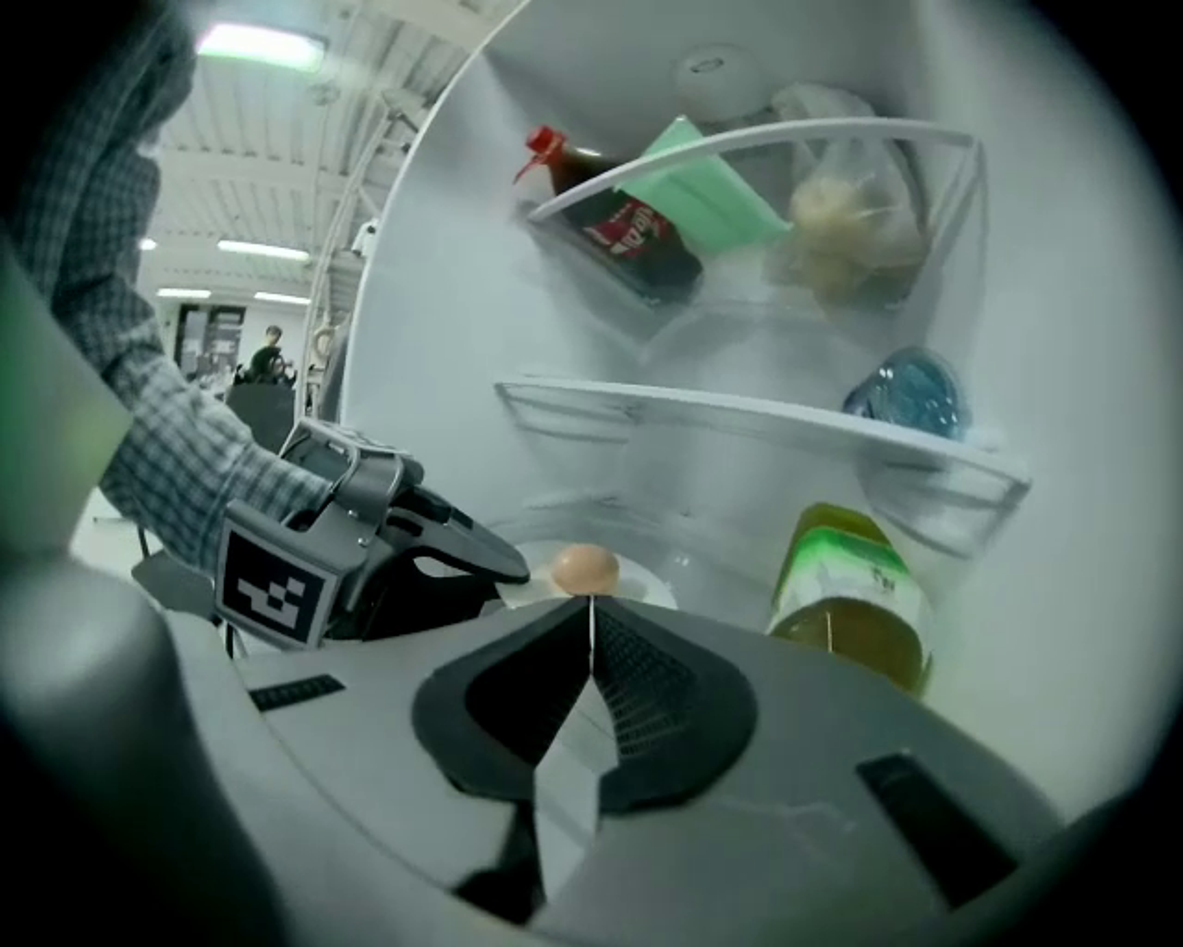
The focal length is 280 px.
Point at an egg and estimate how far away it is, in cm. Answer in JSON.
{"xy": [581, 570], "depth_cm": 21.3}
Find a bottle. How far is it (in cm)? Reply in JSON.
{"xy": [631, 235], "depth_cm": 27.5}
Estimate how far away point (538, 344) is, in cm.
32.1
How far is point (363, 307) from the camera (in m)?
0.177
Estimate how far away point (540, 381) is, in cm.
23.3
